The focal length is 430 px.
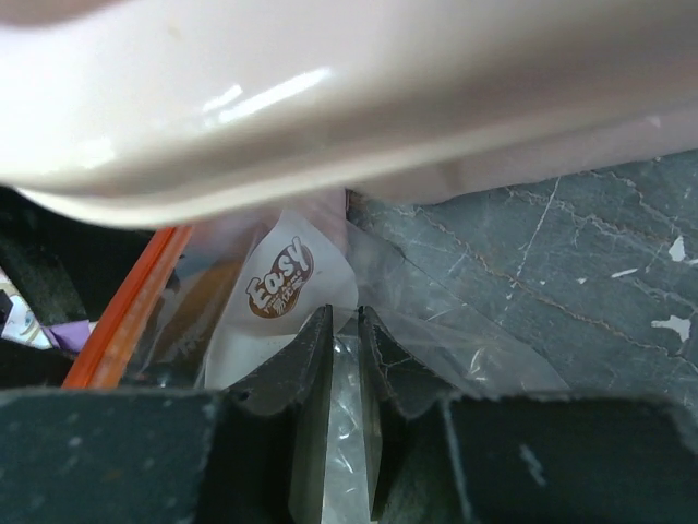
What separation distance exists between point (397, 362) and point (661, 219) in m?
0.111

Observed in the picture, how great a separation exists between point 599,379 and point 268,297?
0.386 ft

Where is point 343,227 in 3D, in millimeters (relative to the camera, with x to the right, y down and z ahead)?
(-2, -14, 170)

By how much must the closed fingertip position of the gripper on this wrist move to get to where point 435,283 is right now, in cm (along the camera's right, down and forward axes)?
(3.5, -0.9, 1.4)

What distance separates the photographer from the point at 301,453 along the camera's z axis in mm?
62

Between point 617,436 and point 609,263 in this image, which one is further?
point 609,263

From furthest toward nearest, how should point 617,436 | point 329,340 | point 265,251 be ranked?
point 265,251 → point 329,340 → point 617,436

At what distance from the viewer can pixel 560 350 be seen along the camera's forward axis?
0.148 meters

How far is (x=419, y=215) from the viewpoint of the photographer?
166 mm

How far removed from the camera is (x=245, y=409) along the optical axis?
0.134 feet

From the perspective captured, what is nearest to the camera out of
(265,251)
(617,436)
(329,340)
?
(617,436)

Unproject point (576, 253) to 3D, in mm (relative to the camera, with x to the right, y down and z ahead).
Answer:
(80, -3, 148)

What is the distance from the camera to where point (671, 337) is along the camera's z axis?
5.44 inches

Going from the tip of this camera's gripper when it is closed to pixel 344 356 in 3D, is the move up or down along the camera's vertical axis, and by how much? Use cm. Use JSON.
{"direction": "down", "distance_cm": 2.0}

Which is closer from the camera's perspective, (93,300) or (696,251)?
(696,251)

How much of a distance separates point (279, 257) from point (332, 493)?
9.9 cm

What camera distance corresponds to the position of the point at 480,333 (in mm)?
157

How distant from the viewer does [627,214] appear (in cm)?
14.4

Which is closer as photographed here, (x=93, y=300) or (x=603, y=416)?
(x=603, y=416)

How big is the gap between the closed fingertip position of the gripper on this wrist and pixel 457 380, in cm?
5.1

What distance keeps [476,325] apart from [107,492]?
143mm

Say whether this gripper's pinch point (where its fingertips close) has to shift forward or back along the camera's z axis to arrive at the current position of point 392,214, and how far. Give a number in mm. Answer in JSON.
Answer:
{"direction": "forward", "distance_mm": 20}

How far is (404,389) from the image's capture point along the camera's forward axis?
0.079 metres

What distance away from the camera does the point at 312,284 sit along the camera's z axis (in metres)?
0.159

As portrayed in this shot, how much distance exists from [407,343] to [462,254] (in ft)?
0.130

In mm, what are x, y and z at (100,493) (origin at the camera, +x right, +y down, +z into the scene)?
(-17, 16, 30)
